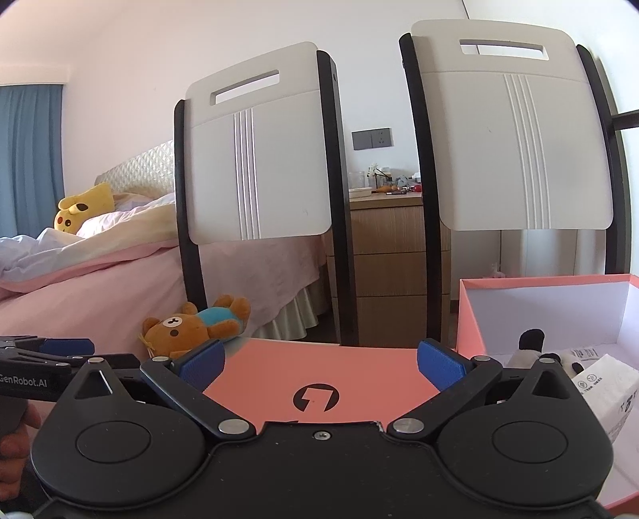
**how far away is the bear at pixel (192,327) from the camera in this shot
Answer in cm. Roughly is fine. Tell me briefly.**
From where the picture was taken, the bear at pixel (192,327) is about 45 cm away.

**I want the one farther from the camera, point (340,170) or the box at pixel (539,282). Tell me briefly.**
For point (340,170) versus the box at pixel (539,282), the deeper object is point (340,170).

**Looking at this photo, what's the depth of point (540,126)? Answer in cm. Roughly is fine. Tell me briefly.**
Point (540,126) sits 31 cm from the camera.

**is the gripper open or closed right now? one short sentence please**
the gripper is open.

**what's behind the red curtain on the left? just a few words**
the curtain's blue; can't see behind it

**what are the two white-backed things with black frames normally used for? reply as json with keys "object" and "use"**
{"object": "chairs", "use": "sitting on"}

